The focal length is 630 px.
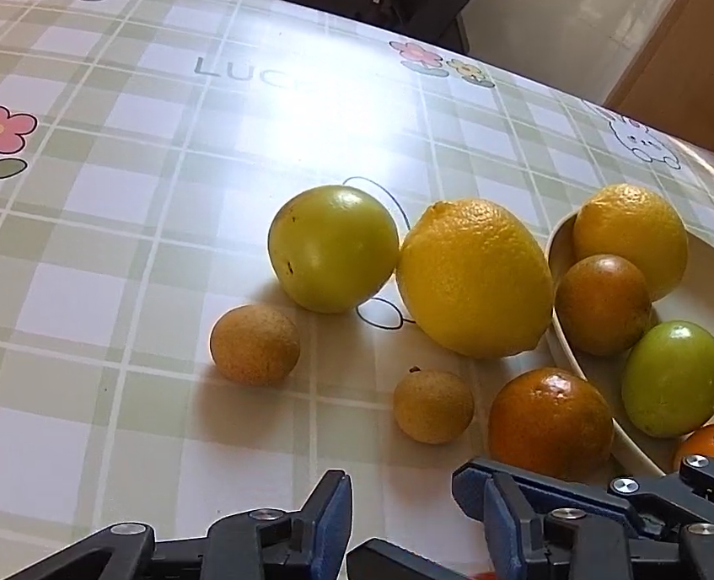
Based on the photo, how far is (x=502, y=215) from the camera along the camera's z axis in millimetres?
224

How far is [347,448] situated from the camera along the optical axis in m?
0.204

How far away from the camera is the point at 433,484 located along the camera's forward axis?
204 millimetres

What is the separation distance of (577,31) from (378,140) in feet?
3.860

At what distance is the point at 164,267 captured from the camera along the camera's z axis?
231 millimetres

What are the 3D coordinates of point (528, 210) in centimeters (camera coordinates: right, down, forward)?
(9.5, -4.5, 34.1)

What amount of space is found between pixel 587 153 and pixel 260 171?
251 millimetres

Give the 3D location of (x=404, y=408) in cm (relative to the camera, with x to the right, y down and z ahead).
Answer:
(1.5, 3.8, 20.3)

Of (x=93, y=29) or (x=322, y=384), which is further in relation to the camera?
(x=93, y=29)

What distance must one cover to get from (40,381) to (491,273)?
15.5 cm

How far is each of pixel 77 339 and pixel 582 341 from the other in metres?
0.196

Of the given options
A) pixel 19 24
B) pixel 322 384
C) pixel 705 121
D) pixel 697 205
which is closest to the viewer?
pixel 322 384

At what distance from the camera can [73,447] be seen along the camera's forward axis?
173mm

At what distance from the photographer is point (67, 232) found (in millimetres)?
227

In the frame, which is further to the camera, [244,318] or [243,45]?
[243,45]

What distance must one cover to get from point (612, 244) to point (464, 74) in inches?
8.92

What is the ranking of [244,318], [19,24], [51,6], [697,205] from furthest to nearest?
[697,205] > [51,6] > [19,24] > [244,318]

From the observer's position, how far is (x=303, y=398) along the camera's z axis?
212 mm

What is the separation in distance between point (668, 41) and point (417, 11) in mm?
528

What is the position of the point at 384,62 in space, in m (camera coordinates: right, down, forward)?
(0.017, -0.155, 0.411)

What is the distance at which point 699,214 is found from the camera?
0.424 m

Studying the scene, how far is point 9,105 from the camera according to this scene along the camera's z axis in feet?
0.869

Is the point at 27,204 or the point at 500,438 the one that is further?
the point at 27,204
